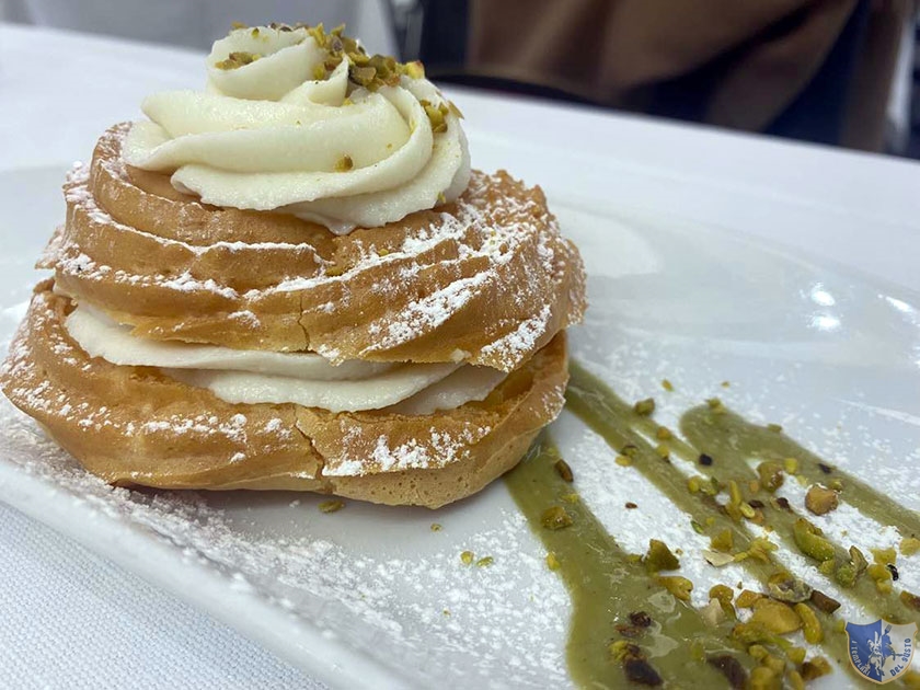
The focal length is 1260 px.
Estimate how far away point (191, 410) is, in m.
0.19
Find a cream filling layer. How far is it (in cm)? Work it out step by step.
Pixel: (288, 374)
Endpoints: (68, 331), (485, 397)
Size in pixels = √((485 − 68)² + (397 − 331)²) = 422 px
True size ≈ 6.5 cm
Distance = focal length × true size ÷ size in pixels = 1260 × 6.5 ÷ 422 = 19.4 cm
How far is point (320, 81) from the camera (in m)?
0.20
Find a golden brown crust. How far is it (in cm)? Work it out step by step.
Pixel: (322, 274)
Endpoints: (55, 252), (581, 296)
Size in pixels = √((581 − 55)² + (296 − 252)²) = 528 px
True size ≈ 8.0 cm
Distance = focal length × true size ÷ size in pixels = 1260 × 8.0 ÷ 528 = 19.1 cm
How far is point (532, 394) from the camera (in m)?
0.21
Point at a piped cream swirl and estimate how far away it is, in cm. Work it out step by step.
Pixel: (301, 138)
Endpoints: (134, 125), (469, 161)
Size in pixels = √((469 − 134)² + (161 − 125)²) = 337 px
True size ≈ 5.3 cm
Distance = focal length × true size ÷ size in pixels = 1260 × 5.3 ÷ 337 = 19.8 cm
